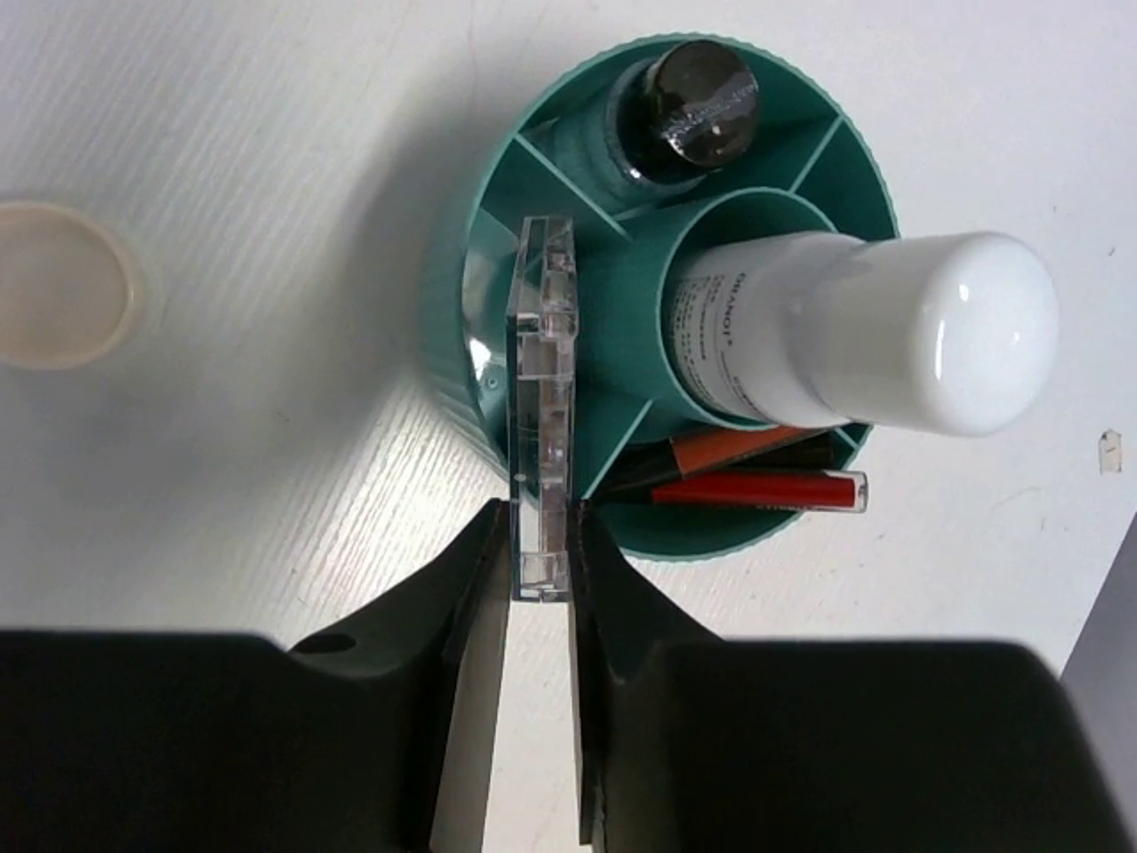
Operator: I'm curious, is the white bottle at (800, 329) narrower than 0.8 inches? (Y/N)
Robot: N
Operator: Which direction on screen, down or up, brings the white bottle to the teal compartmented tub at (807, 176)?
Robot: up
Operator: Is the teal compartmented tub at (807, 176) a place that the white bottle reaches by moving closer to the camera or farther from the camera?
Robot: farther
